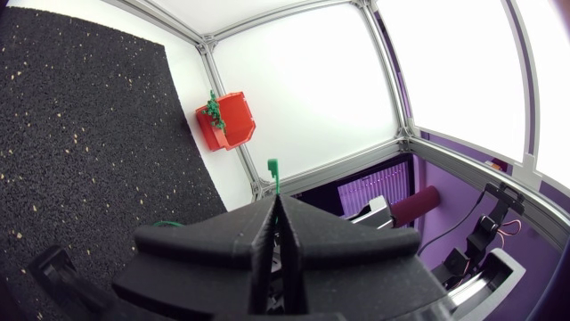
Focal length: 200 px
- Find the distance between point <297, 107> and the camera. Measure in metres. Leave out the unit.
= 0.845
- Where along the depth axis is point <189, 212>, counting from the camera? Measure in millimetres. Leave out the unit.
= 344
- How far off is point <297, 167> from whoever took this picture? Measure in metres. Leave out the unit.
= 0.909
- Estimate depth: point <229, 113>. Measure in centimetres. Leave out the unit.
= 72.5
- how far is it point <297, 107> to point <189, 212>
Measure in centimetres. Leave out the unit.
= 63.3
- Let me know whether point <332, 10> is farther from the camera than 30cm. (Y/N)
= Y
